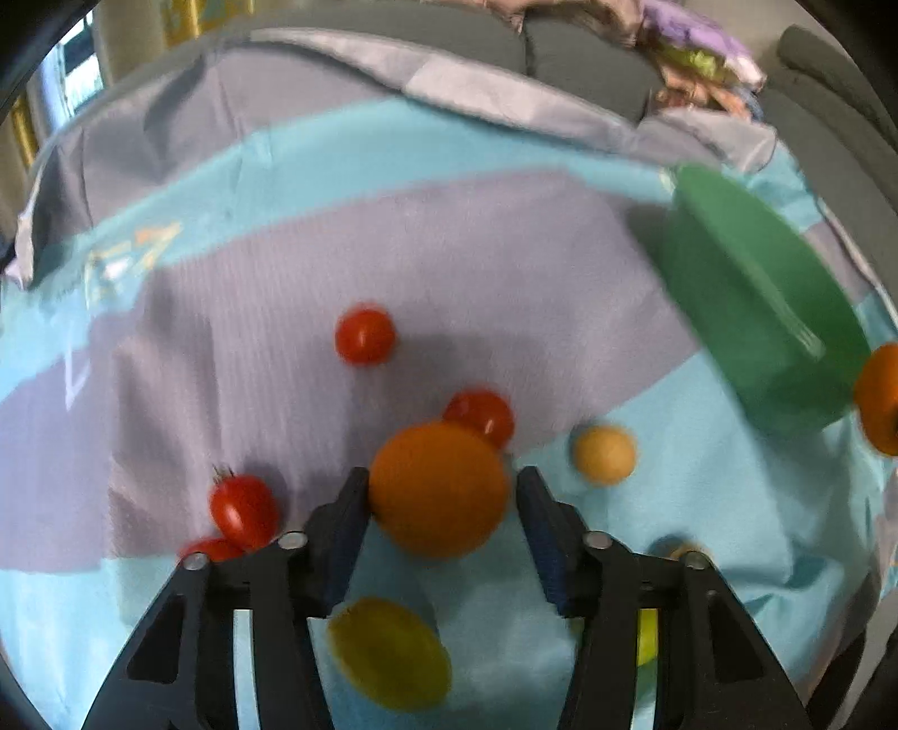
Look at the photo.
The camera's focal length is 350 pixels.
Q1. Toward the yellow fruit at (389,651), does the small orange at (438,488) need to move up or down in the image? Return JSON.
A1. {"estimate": "down"}

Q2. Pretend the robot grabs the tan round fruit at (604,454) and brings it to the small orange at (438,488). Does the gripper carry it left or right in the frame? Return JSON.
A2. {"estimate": "left"}

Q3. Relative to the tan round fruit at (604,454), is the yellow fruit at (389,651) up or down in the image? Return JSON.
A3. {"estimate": "down"}

